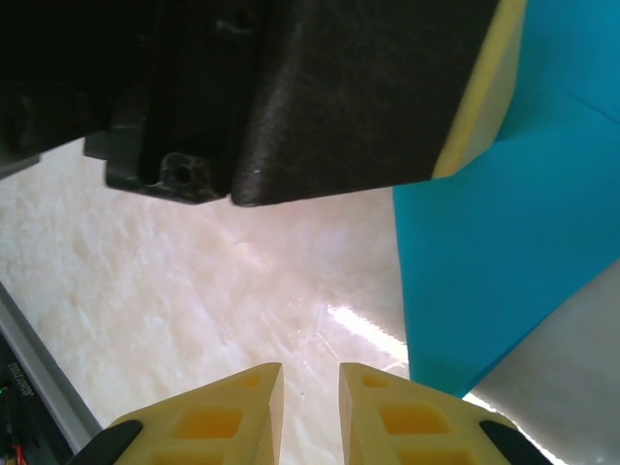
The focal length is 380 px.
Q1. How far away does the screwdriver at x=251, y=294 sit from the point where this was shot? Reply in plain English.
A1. There isn't a screwdriver in this view.

Q2. Let me check the distance from the spot at x=305, y=429 to the spot at x=47, y=281. Reply in plain English.
A2. Roughly 23.9 cm.

Q3. Where in the image do you see the paper, and how far from the camera (in cm)?
A3. x=484, y=253, 10.2 cm

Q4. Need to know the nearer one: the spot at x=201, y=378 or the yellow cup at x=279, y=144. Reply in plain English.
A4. I can't answer that: there isn't a yellow cup in the photo.

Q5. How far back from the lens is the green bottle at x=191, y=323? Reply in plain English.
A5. There isn't a green bottle in this view.

